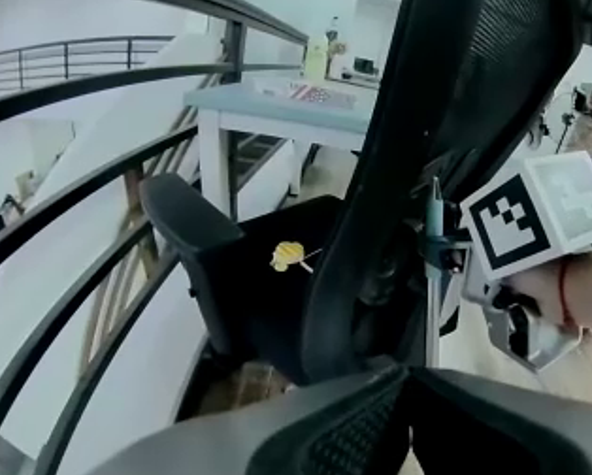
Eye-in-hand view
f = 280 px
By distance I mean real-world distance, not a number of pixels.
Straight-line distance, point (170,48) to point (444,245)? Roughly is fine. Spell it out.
One hundred forty-two inches.
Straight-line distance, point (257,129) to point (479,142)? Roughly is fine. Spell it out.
Eighteen inches.
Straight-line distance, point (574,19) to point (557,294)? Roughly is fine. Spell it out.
Twelve inches.
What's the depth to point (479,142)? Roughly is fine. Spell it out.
Fifteen inches.
